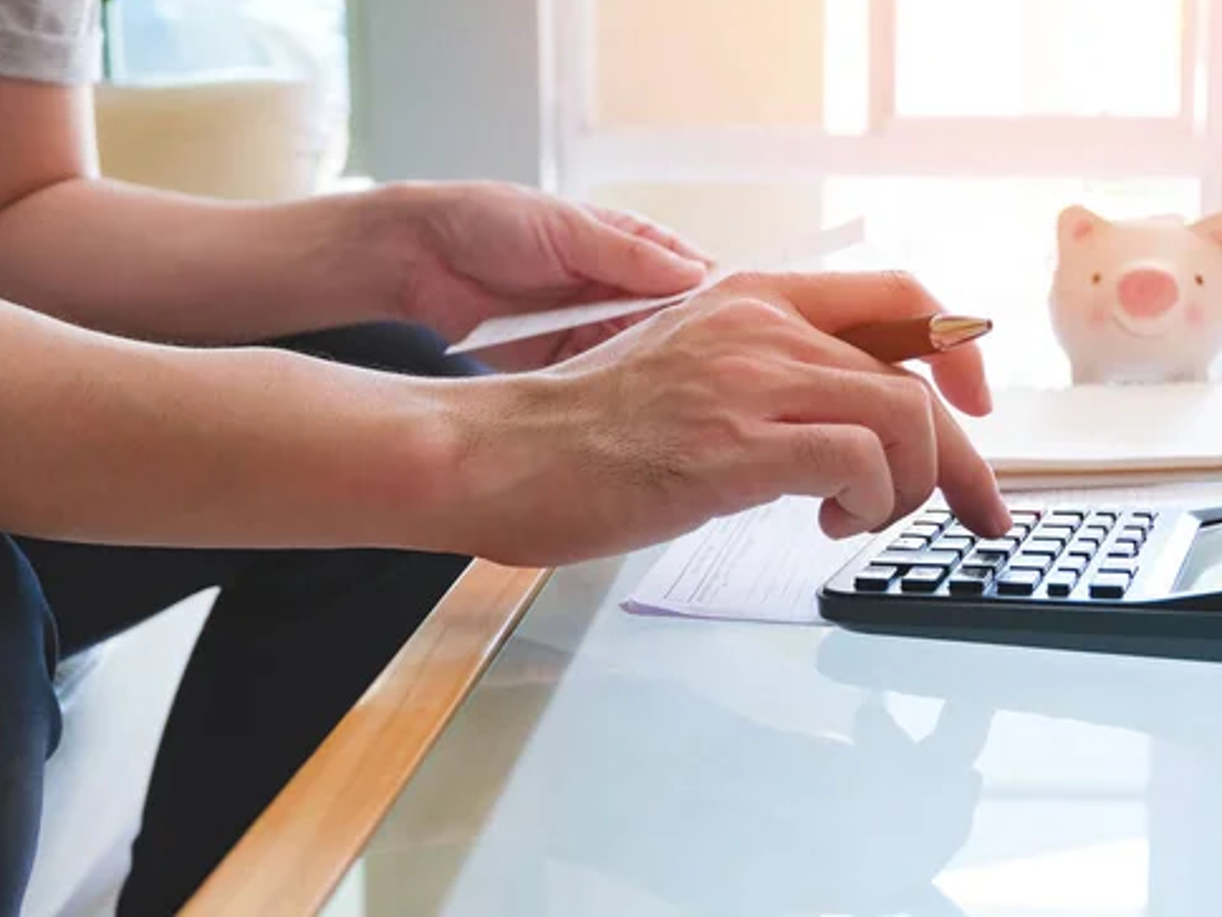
Depth estimate for the pink piggy bank at (1147,296), please. Roughly is fine. Answer: Its depth is about 1196 mm.
How far does the calculator at (1112,577) sit from the pink piggy bank at (1147,296)? Roughly is fine. Answer: Close to 362 mm.
Check whether the distance from the camera to the calculator at (1112,577) exceeds 2000 mm. Answer: No
Kindly provide the distance between the pen at (915,337) and the spot at (799,708). Roughly is fine. Answer: It comes to 148 mm.
